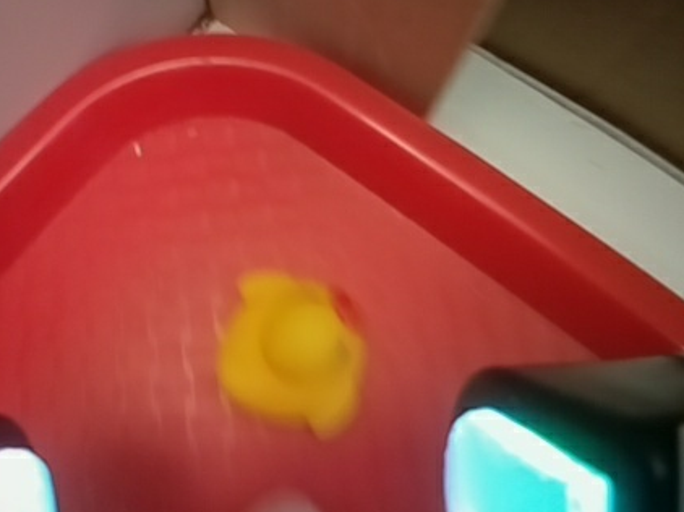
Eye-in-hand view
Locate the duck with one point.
<292, 352>
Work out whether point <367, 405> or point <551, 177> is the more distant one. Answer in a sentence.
For point <367, 405> versus point <551, 177>, the deeper object is point <551, 177>.
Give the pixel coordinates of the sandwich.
I can't answer that: there isn't a sandwich in the photo.
